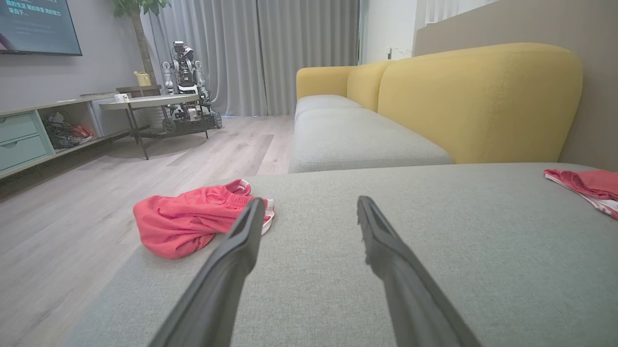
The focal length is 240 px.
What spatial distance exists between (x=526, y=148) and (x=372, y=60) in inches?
100.99

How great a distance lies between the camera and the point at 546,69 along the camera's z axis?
0.642 m

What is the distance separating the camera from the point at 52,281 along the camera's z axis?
806 mm

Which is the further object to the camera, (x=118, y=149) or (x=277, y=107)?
(x=277, y=107)

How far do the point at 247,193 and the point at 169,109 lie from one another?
3.043 metres

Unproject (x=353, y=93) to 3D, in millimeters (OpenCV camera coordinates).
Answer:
(492, -814, 2577)

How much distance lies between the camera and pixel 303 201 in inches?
17.59

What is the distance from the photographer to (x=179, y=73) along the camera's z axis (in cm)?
270.3

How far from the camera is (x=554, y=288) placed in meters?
0.257

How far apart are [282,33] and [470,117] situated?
11.699ft

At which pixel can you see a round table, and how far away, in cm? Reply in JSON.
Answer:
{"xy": [150, 102], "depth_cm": 188.8}

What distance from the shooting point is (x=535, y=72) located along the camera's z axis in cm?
64.6

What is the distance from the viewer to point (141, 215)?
13.53 inches

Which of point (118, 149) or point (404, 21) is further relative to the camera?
point (118, 149)

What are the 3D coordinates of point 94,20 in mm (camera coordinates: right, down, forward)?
(-2264, -1568, 2372)

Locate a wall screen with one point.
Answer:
(39, 24)

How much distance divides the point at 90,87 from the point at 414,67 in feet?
9.919

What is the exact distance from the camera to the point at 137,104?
184.6cm

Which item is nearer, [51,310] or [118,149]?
[51,310]
